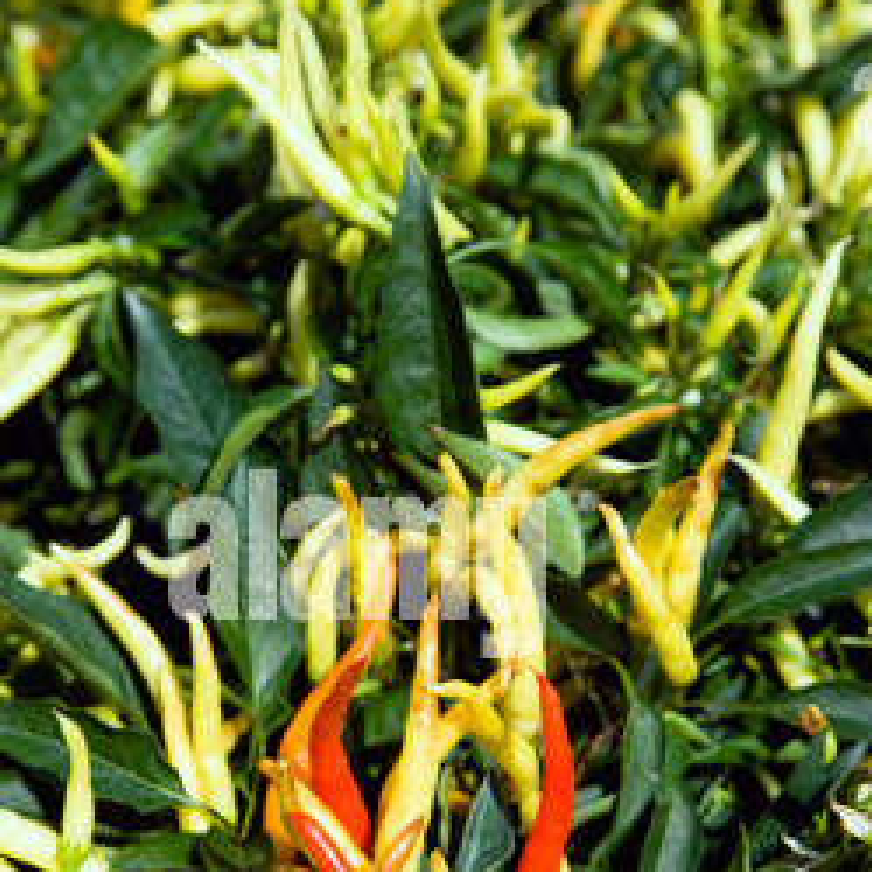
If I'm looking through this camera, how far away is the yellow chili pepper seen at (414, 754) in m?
0.443
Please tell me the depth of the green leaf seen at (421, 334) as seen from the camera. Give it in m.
0.486
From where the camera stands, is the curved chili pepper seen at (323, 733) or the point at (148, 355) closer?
curved chili pepper seen at (323, 733)
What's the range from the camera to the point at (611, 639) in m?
0.484
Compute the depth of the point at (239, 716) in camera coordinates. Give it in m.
0.503
